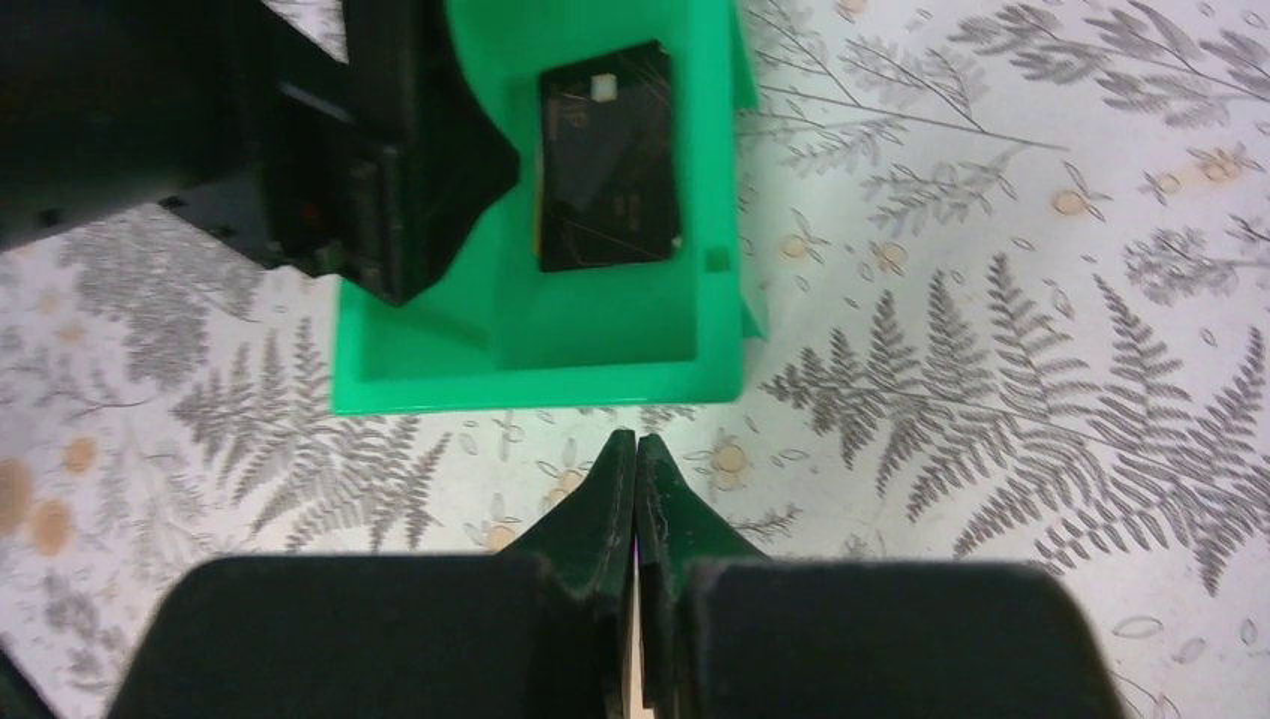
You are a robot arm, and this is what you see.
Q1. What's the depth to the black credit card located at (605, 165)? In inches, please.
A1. 9.9 inches

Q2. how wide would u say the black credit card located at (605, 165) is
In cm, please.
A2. 5.4 centimetres

